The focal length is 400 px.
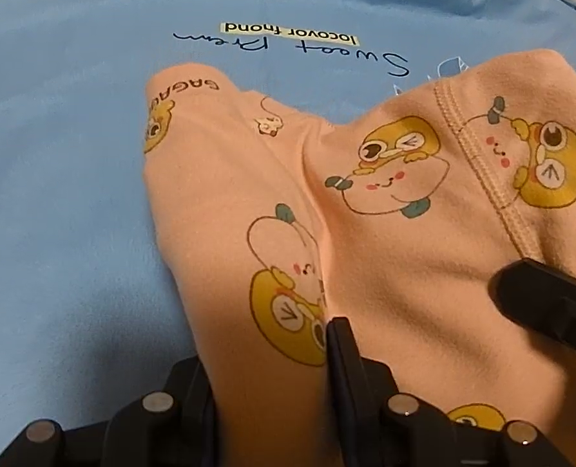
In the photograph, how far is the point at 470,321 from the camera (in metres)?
0.108

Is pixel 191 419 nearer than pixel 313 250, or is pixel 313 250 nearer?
pixel 191 419

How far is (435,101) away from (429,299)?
68 millimetres

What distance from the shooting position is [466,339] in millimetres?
107

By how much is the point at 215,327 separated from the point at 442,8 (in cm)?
39.3

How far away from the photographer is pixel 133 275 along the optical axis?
14.3cm

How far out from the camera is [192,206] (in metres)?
0.104

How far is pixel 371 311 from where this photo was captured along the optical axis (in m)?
0.121

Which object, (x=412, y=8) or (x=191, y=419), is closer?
(x=191, y=419)

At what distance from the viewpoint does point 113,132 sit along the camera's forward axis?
18.1 centimetres

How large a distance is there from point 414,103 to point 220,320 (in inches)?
4.00

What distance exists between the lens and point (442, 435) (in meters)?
0.066

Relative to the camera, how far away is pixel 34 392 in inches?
4.28

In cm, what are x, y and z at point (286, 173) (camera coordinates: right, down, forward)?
(-0.1, -2.0, 13.0)

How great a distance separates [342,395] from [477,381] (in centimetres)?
4.8

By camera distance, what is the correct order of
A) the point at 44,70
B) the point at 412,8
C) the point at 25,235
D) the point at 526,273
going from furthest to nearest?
the point at 412,8, the point at 44,70, the point at 25,235, the point at 526,273

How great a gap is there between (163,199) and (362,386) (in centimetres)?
7.3

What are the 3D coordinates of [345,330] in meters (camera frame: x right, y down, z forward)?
(0.016, 0.026, 0.105)

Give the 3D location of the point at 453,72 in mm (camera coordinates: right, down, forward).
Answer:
(138, -135, 294)

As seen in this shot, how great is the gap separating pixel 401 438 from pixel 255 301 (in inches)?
1.78

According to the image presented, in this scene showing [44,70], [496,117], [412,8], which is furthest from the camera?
[412,8]

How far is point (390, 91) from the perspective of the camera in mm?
252

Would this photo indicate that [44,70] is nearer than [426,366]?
No
